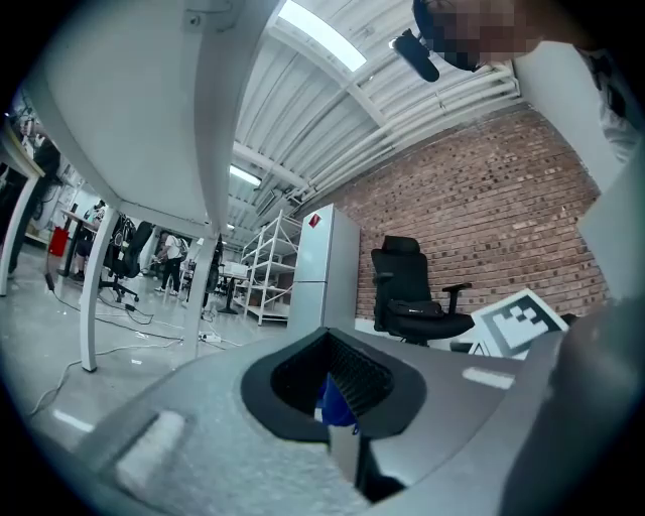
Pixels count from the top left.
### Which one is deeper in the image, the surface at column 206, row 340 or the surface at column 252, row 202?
the surface at column 252, row 202

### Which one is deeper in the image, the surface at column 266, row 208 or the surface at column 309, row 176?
the surface at column 266, row 208

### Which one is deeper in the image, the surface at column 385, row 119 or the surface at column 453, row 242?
the surface at column 385, row 119

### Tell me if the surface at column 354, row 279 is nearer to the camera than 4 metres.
yep

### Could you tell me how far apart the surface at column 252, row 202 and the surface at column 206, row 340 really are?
3.70 metres

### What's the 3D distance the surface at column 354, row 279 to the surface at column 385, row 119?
2.13 metres

